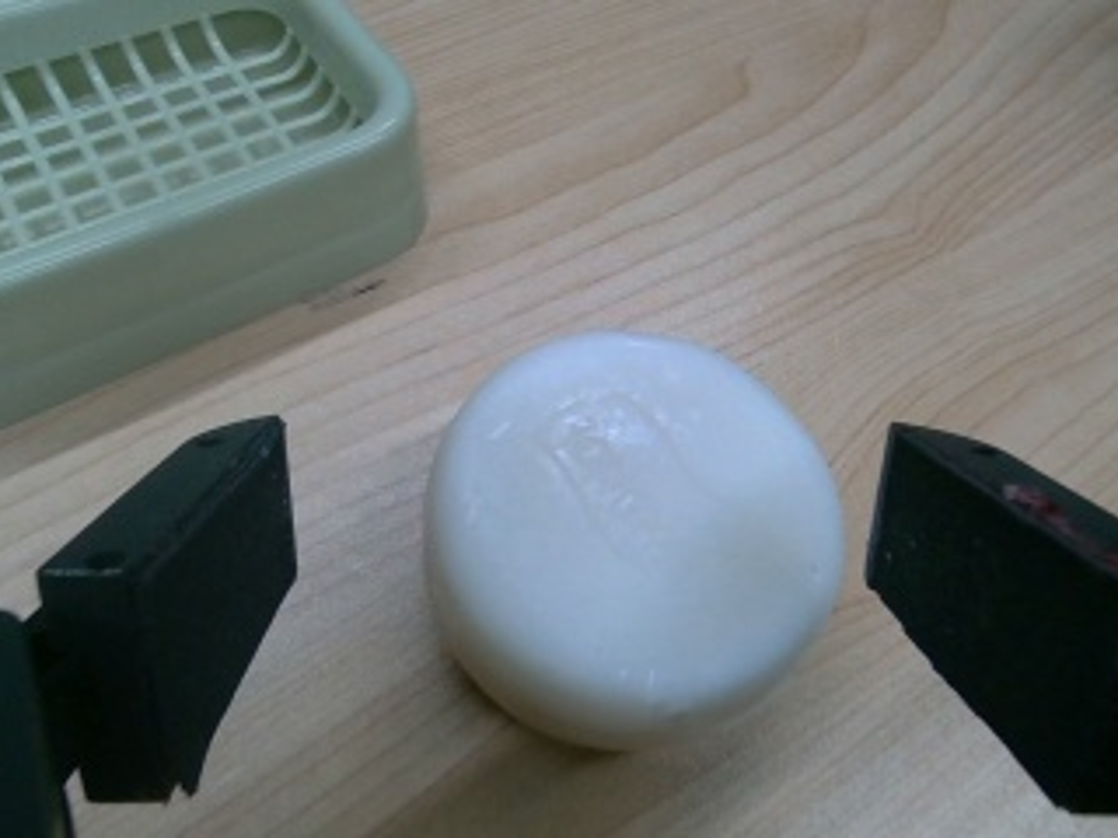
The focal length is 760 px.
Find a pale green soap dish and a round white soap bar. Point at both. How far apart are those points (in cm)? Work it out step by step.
Pale green soap dish: pixel (96, 193), depth ≈ 16.2 cm
Round white soap bar: pixel (634, 532), depth ≈ 11.0 cm
Difference in the image plane ≈ 12.5 cm
Depth difference = 16.2 − 11.0 = 5.2 cm
Straight-line distance = √(difference in the image plane² + depth difference²) = √(12.5² + 5.2²) = 13.5 cm
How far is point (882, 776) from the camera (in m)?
0.129
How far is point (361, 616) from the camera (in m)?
0.138
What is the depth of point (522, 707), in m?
0.110
